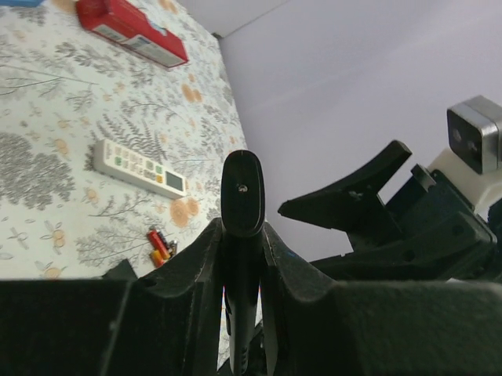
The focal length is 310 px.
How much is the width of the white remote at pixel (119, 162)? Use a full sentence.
The white remote at pixel (119, 162) has a width of 1.5 inches.
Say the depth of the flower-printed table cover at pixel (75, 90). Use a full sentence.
The depth of the flower-printed table cover at pixel (75, 90) is 14.0 inches.
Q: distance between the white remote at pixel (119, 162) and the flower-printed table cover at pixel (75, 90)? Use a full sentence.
The distance of the white remote at pixel (119, 162) from the flower-printed table cover at pixel (75, 90) is about 3.9 inches.
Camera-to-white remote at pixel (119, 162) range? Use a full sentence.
Measured from the camera, the white remote at pixel (119, 162) is 14.0 inches away.
